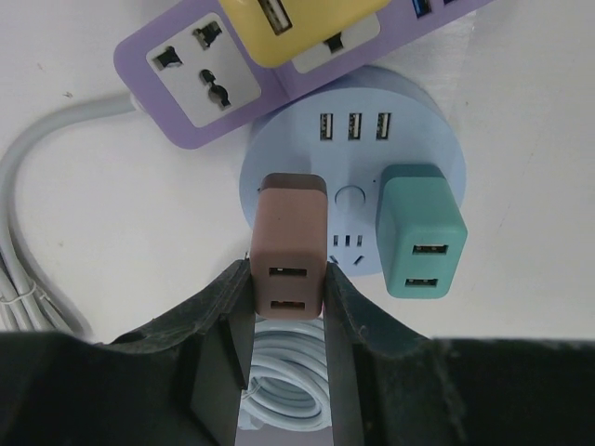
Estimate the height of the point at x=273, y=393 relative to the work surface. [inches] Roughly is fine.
1 in
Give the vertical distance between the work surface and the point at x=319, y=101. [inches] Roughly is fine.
1 in
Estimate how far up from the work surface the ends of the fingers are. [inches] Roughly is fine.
3 in
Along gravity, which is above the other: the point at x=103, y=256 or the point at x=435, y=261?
the point at x=435, y=261
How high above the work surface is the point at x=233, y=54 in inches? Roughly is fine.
1 in
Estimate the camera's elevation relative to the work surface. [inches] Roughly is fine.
7 in
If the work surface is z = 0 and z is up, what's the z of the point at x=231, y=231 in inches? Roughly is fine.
0 in
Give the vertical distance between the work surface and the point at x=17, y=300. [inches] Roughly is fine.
1 in
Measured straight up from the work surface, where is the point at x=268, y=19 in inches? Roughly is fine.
3 in
